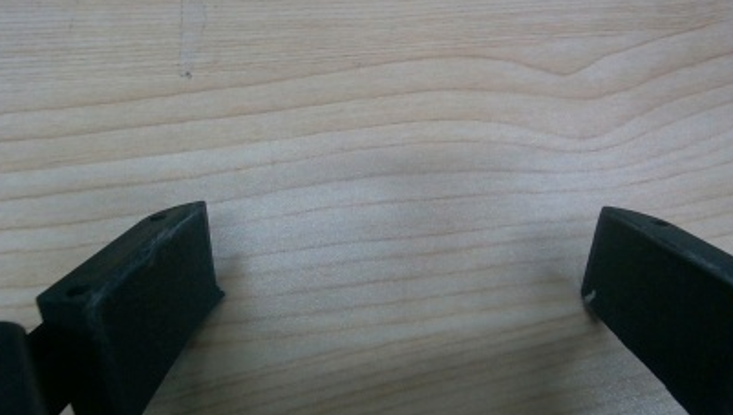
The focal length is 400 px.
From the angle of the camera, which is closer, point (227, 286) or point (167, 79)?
point (227, 286)

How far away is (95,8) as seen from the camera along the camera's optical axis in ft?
0.45

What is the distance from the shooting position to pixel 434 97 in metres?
0.12

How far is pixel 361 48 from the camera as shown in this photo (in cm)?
13.0

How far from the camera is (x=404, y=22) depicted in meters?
0.14

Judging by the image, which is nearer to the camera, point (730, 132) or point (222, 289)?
point (222, 289)

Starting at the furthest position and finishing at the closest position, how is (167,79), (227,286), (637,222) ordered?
(167,79) > (227,286) > (637,222)

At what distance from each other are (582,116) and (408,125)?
5.3 cm

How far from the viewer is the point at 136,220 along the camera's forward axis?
103 millimetres

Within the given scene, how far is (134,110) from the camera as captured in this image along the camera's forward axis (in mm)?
117

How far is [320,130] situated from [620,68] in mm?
98

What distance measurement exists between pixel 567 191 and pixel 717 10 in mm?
97

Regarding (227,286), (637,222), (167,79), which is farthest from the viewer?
(167,79)

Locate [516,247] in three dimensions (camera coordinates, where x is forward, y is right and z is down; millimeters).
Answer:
(105, 39, 11)

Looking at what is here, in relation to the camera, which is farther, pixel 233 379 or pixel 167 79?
pixel 167 79

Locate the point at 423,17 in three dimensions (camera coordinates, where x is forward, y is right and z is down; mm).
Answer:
(136, 20, -66)

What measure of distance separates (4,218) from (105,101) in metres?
0.04

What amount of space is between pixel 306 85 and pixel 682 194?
0.11m

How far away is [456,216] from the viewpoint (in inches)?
4.23

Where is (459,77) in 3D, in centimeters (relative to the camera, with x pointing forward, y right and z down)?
(12.6, 3.0, -4.1)

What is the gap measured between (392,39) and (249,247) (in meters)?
0.08

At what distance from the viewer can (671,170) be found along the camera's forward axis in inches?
4.48

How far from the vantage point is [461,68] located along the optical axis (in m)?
0.13
